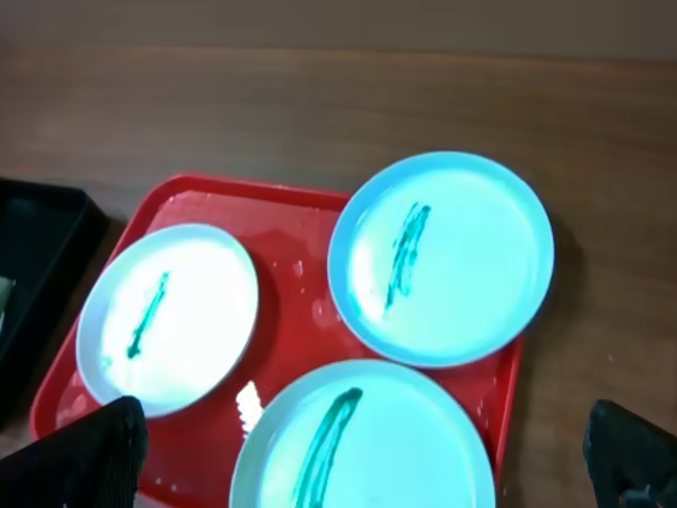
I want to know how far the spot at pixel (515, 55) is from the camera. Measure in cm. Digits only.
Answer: 47.7
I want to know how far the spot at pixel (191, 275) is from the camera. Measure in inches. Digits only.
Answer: 17.8
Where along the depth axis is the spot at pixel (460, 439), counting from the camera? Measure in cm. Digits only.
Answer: 32.8
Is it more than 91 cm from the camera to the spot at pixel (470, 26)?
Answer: No
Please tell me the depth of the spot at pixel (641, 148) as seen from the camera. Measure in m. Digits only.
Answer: 0.397
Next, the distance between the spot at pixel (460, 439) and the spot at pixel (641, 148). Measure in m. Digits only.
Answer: 0.304
